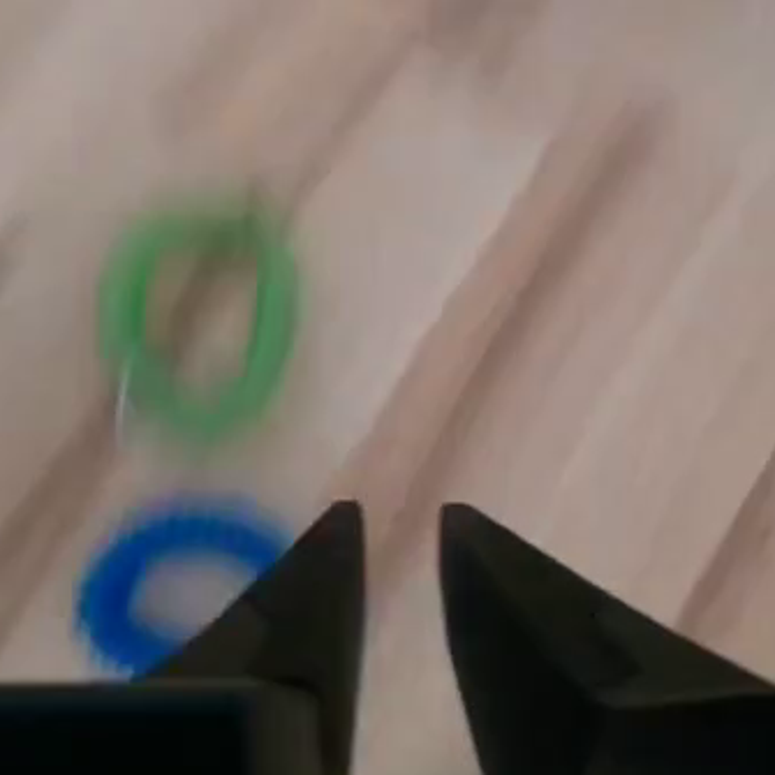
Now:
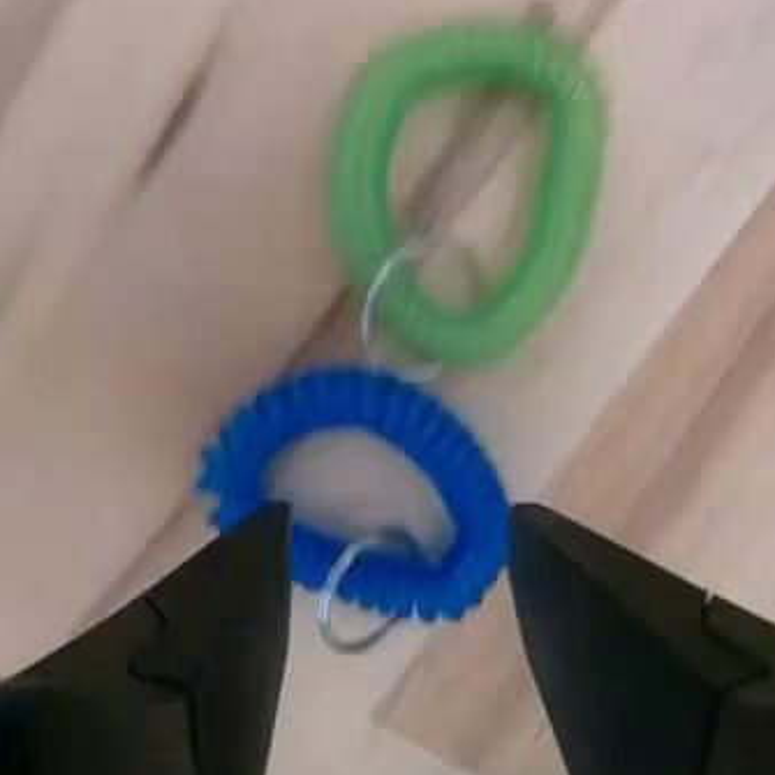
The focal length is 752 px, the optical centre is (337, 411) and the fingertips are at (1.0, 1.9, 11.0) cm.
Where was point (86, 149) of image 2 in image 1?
out of view
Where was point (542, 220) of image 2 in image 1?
[260, 322]
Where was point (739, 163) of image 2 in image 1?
[418, 277]
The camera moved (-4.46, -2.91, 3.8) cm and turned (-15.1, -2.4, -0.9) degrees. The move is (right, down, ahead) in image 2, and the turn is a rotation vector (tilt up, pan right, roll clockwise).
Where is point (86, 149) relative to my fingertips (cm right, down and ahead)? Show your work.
Same point in image 1: out of view, so can't triangulate
Depth ≈ 11.7 cm
Right of the camera = (x - centre x) × depth / focal length = (86 - 337) × 11.7 / 752 = -3.9 cm
Down from the camera = (y - centre y) × depth / focal length = (149 - 411) × 11.7 / 752 = -4.1 cm
From the fingertips = (right, down, depth) - fingertips = (-3.9, -4.1, 11.7) - (1.0, 1.9, 11.0) = (-4.9, -6.0, 0.7) cm
Is that point where the fingertips would close? no
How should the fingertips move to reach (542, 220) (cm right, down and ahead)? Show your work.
Same point in image 1: (260, 322)
Lens distortion: small
Without the rotation = (260, 322) rotated by (15.1, 2.4, 0.9) degrees = (291, 109)
Shift in x = 291 - 542 = -251 px
Pixels from centre = 291 - 337 = -46 px
Depth = (focal length × move right - pixels from centre × move ahead) / shift = (752 × (-4.46) - (-46) × 3.8) / (-251) = (-3353.92 - (-174.8)) / (-251) = -3179.12 / (-251) = 12.7 cm
Right of the camera = (x - centre x) × depth / focal length = (542 - 337) × 12.7 / 752 = 3.5 cm
Down from the camera = (y - centre y) × depth / focal length = (220 - 411) × 12.7 / 752 = -3.2 cm
From the fingertips = (right, down, depth) - fingertips = (3.5, -3.2, 12.7) - (1.0, 1.9, 11.0) = (2.5, -5.1, 1.7) cm
Is that point where the fingertips would close? no
